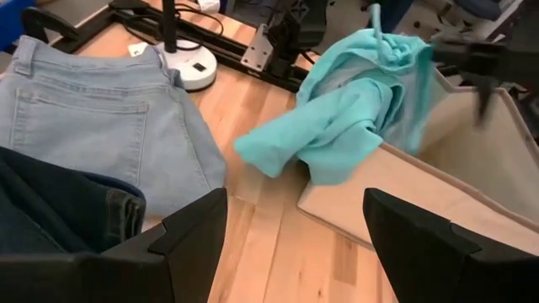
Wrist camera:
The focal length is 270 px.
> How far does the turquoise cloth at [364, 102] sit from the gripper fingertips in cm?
24.4 cm.
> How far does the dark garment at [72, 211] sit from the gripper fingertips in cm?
20.4 cm.
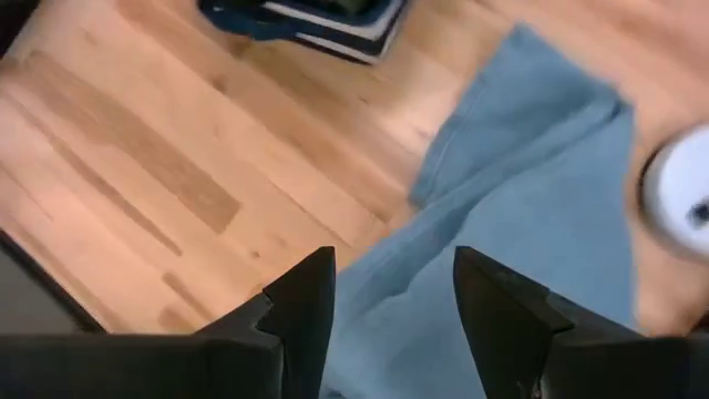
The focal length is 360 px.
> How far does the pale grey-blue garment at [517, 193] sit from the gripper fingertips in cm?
27.2 cm.
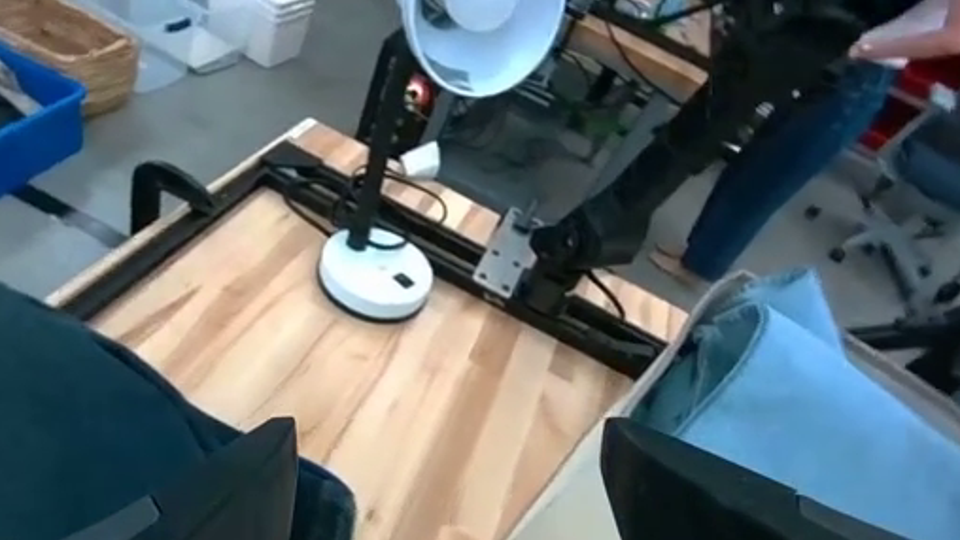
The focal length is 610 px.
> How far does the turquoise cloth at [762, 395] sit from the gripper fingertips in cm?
40.9 cm.
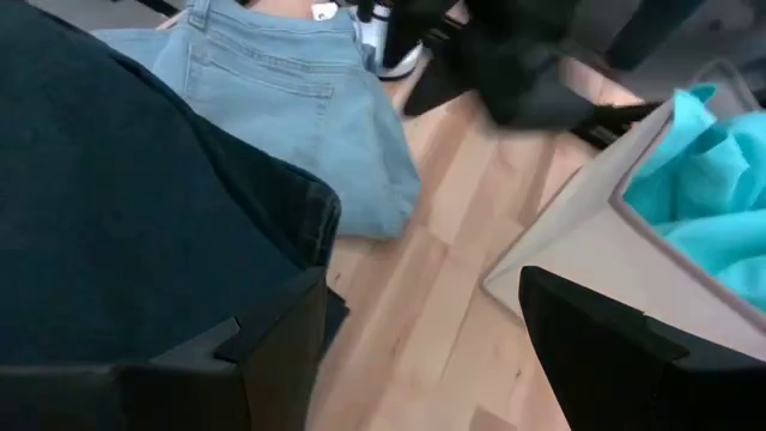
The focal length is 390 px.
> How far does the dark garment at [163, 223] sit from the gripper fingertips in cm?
17.8 cm.
